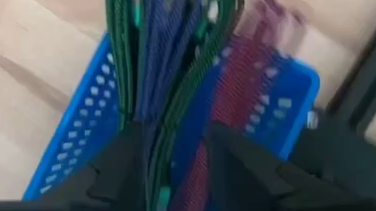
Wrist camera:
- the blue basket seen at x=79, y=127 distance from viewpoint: 18 cm.
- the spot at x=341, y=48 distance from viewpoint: 23 cm.
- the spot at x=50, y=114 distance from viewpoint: 22 cm.
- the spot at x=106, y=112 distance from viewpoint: 21 cm.
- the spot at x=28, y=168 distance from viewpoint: 22 cm.
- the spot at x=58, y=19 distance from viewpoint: 21 cm.
